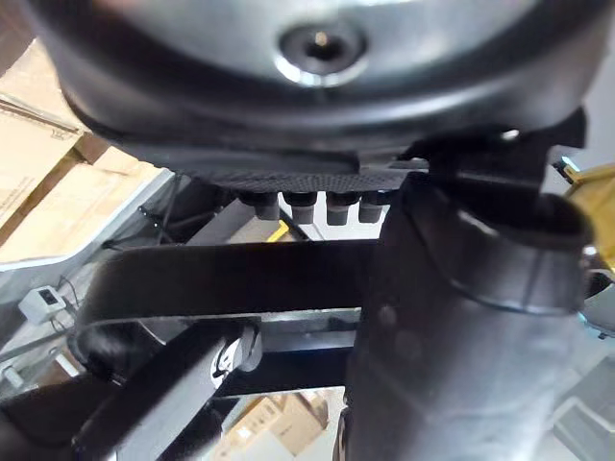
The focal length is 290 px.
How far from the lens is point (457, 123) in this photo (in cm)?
4.6

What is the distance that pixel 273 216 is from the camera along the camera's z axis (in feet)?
0.451

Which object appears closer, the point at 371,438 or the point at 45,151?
the point at 371,438

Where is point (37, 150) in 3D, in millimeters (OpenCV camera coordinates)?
(-360, -121, 360)

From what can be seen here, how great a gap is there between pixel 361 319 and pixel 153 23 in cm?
6.9

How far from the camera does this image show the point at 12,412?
0.112 meters

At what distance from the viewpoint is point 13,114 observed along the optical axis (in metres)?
0.308

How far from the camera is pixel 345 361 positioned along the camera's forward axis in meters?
0.213

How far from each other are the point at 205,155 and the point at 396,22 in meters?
0.040

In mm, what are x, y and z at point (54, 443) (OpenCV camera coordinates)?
(-100, 74, 105)

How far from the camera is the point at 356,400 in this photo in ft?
0.244

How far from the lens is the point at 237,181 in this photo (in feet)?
0.275

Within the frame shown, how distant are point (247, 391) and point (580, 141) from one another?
20.3cm

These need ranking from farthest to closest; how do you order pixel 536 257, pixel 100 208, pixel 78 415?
1. pixel 100 208
2. pixel 78 415
3. pixel 536 257

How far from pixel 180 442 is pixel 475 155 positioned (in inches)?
7.60

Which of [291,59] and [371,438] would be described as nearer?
[291,59]

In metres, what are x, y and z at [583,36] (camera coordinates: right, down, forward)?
(0.034, -0.027, 0.036)

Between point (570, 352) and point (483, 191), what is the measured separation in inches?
1.22

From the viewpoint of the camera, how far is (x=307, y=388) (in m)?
0.199

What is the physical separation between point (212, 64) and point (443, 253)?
0.047 meters

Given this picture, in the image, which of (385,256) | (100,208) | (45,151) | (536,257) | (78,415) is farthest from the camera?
(100,208)

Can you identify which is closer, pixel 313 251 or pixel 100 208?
pixel 313 251

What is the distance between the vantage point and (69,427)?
0.112 meters
